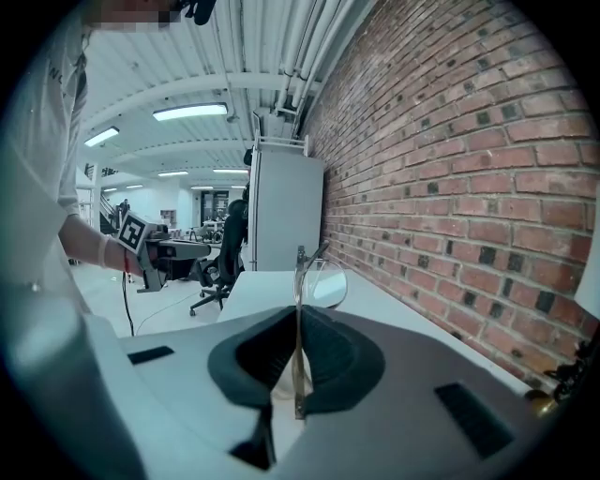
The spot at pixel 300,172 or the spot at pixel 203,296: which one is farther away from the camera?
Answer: spot at pixel 203,296
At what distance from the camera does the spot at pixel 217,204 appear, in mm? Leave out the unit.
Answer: 3711
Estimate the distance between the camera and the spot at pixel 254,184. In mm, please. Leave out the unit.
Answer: 932
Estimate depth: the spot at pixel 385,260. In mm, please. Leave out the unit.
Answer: 534
